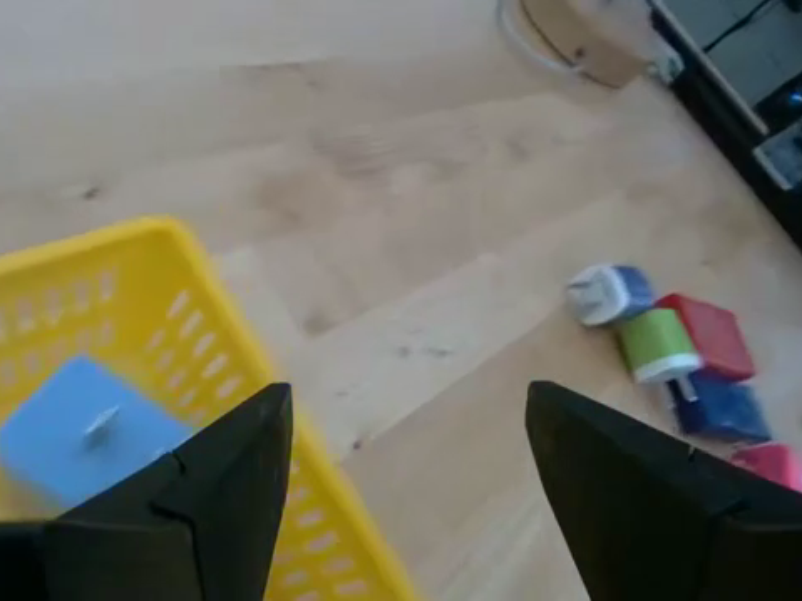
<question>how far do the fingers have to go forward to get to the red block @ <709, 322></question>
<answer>20.2 centimeters</answer>
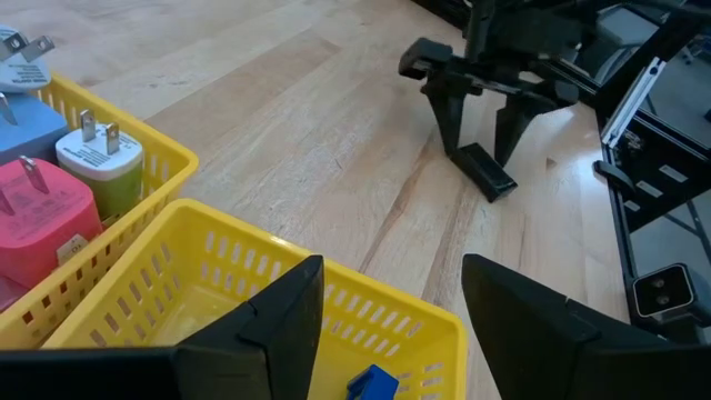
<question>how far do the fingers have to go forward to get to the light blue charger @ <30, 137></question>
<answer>6.2 centimeters</answer>
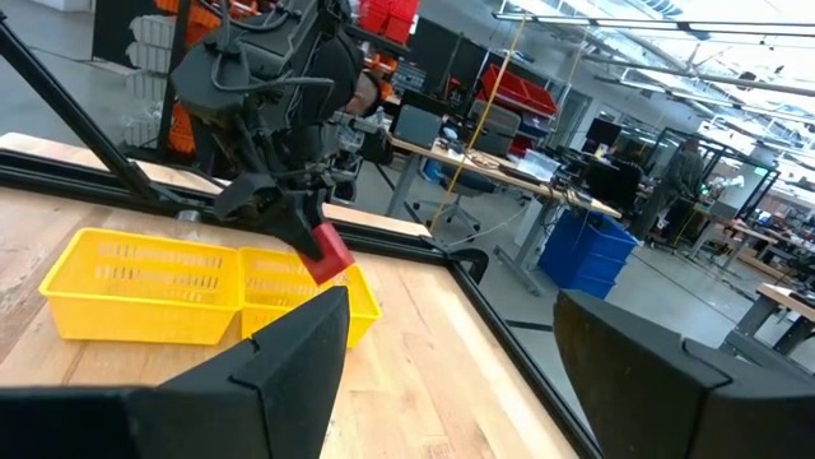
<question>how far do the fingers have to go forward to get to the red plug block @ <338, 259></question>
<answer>30.8 centimeters</answer>
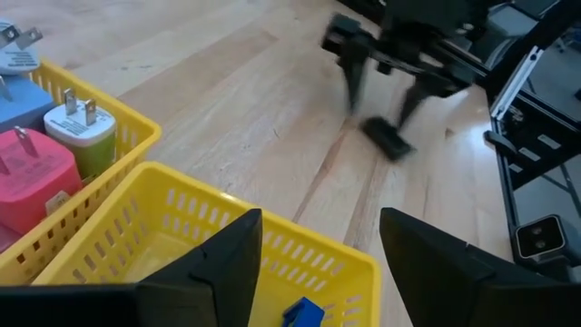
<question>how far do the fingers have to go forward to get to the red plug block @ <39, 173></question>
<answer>2.7 centimeters</answer>
